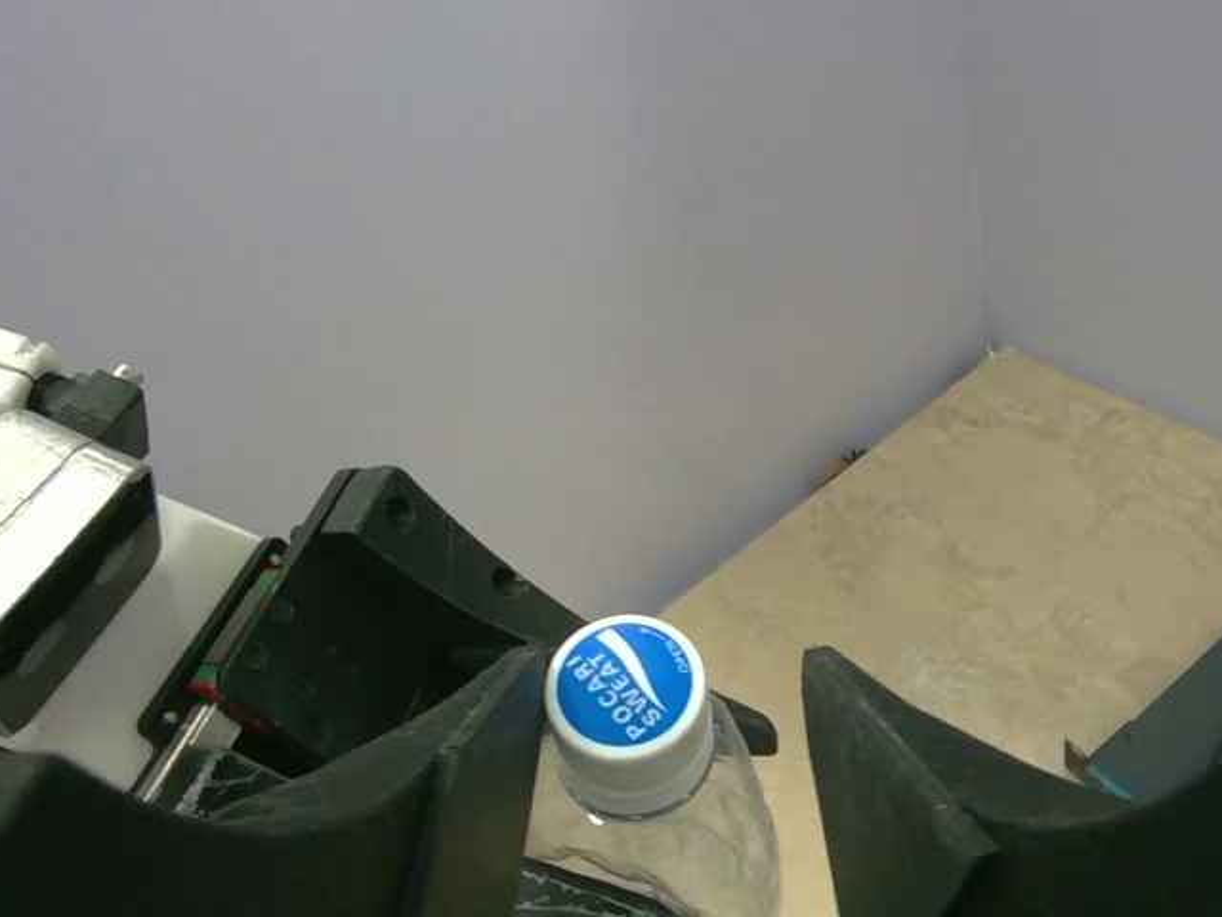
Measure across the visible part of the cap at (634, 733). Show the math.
True size ≈ 3.7 cm
Edge pixels: (611, 617), (650, 814)
Size in the image = sqrt((650 - 611)^2 + (814 - 617)^2) = 201 px
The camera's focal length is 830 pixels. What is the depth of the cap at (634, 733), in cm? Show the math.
Depth = focal length * true size / size in the image = 830 * 3.7 / 201 = 15.3 cm
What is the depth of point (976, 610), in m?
0.689
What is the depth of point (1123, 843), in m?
0.044
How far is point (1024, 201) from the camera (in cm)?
76.2
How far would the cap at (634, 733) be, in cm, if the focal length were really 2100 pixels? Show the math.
Depth = focal length * true size / size in the image = 2100 * 3.7 / 201 = 38.7 cm
